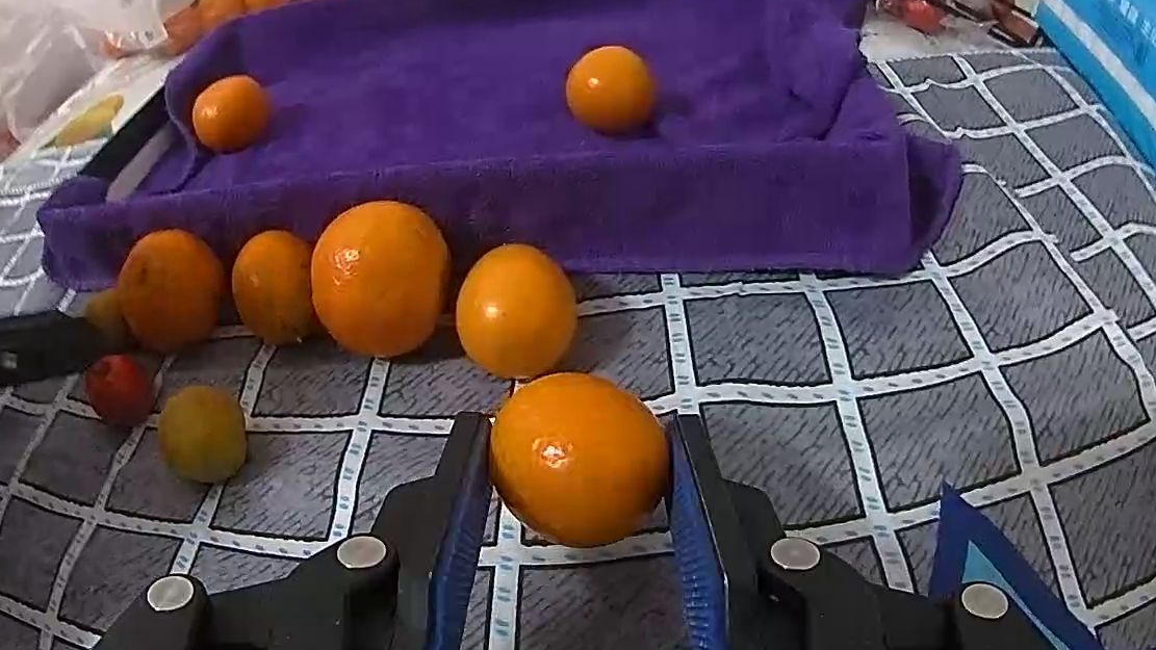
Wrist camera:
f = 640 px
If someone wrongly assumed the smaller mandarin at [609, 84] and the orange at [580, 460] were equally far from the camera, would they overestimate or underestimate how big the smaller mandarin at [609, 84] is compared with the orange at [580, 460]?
underestimate
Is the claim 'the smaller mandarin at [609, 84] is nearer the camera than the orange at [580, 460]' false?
yes
